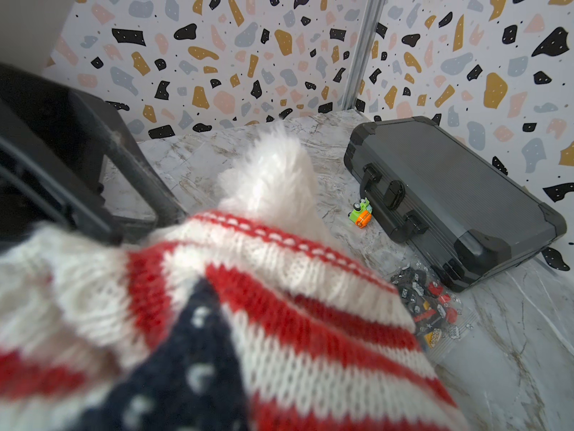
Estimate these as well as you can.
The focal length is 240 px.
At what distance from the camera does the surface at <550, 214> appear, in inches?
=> 14.6 in
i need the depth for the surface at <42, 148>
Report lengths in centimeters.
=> 7.3 cm
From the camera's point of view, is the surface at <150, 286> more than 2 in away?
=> yes
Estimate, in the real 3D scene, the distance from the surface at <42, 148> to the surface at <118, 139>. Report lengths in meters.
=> 0.038 m
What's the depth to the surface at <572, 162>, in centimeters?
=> 40.4 cm
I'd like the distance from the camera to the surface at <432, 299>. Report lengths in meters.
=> 0.334 m
